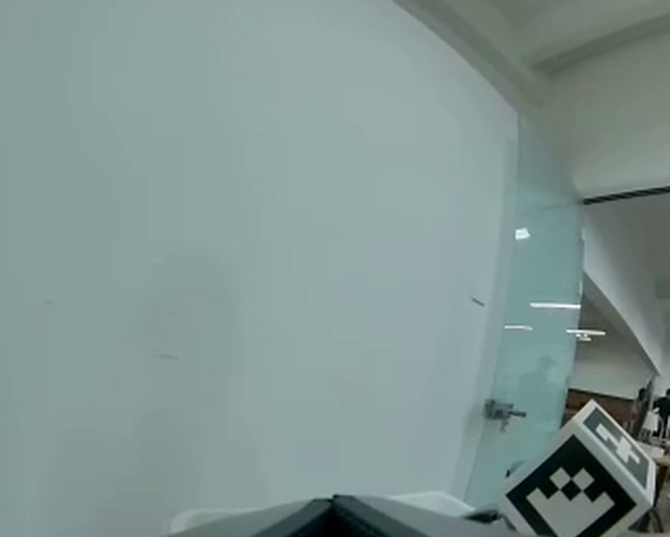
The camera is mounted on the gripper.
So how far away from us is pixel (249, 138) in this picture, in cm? Roughly 78.2 cm.
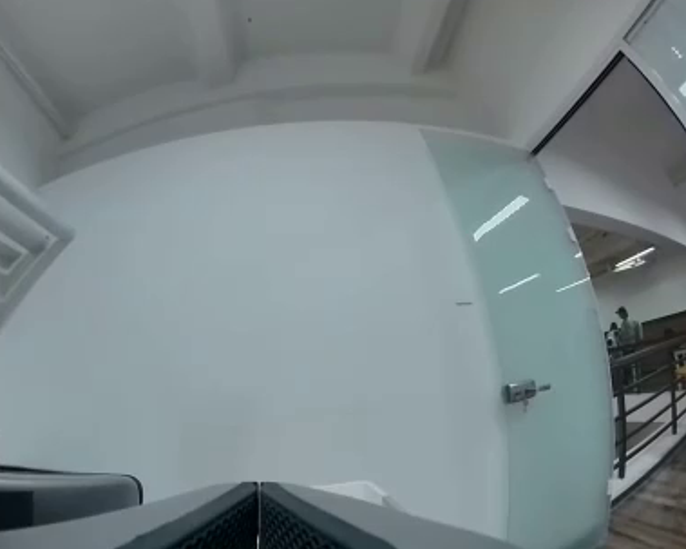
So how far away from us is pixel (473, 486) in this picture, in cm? Roughly 95.8 cm.
